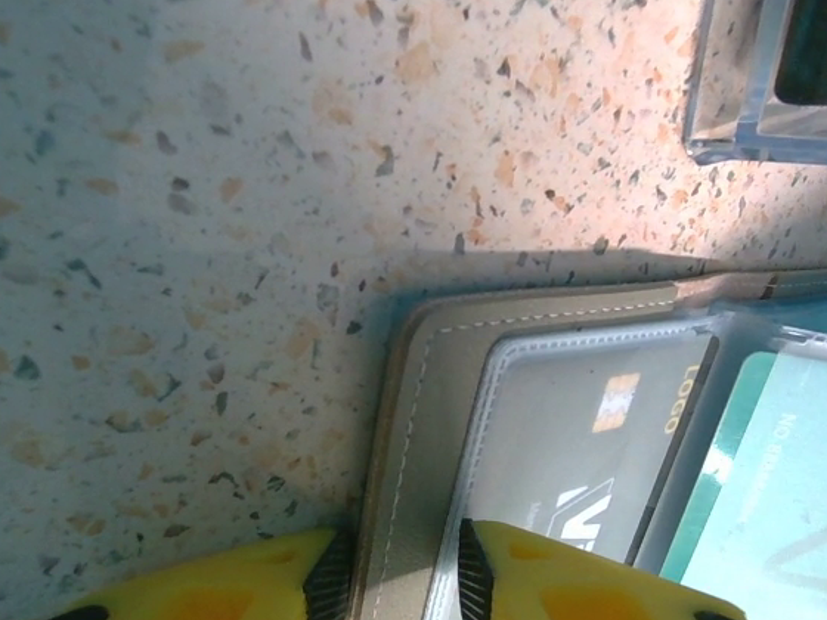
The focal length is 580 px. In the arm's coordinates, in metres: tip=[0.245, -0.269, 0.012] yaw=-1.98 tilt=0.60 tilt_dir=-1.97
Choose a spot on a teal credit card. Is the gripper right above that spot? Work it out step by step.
Teal credit card: at (770, 533)
Going straight down, the gripper lands at: (399, 548)
Offset right in the picture ≈ 0.079 m
Offset up in the picture ≈ -0.020 m (measured in the arm's xy plane; from this camera angle, the point appears above the landing spot)
Picture right, in the arm's axes = (cos(yaw), sin(yaw)) = (cos(-1.98), sin(-1.98)) = (-0.398, -0.917)
Picture up, in the arm's axes = (-sin(yaw), cos(yaw)) = (0.917, -0.398)
Move = offset right * picture right + offset up * picture up = 0.079 * (-0.398, -0.917) + (-0.020) * (0.917, -0.398) = (-0.050, -0.064) m
New position = tip + move = (0.245, -0.269) + (-0.050, -0.064) = (0.195, -0.333) m
Distance to move = sqrt((-0.050)^2 + (-0.064)^2) = 0.081 m
Lined up (within 0.02 m)? 0.081 >= 0.02, so no
